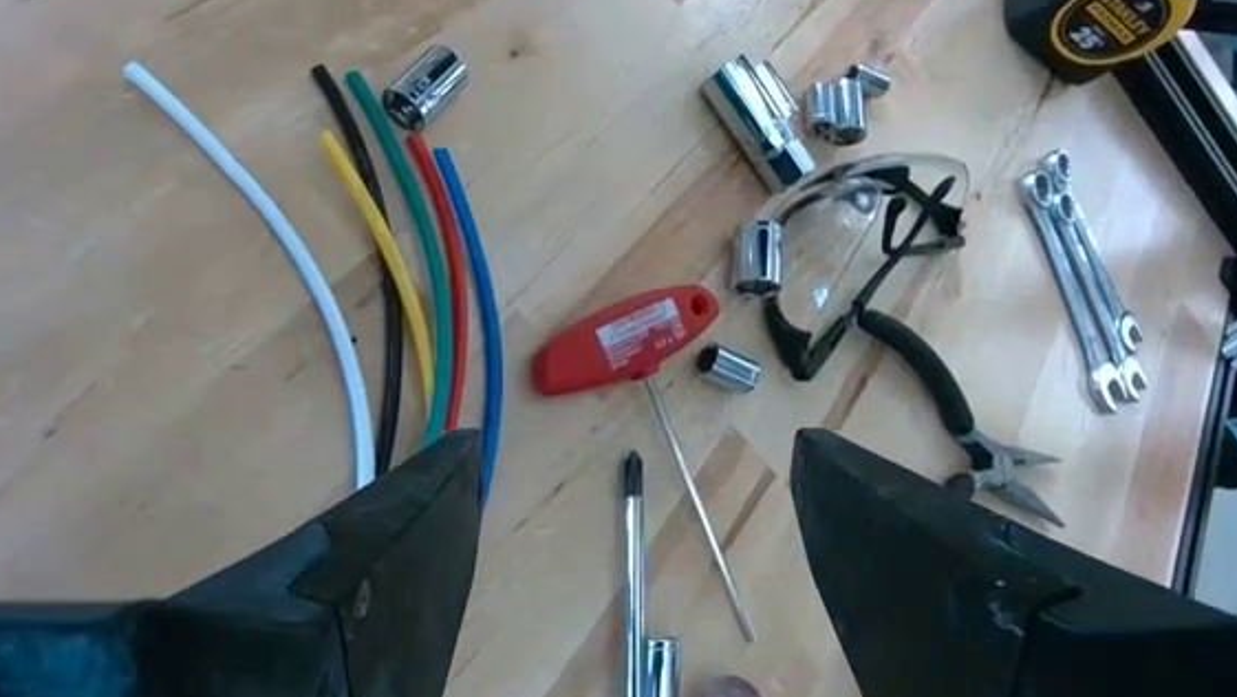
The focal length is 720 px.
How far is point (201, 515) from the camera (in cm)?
18.1
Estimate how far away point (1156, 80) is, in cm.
50.6
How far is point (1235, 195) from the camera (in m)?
0.520
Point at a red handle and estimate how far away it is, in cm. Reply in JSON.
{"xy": [614, 345], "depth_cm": 23.4}
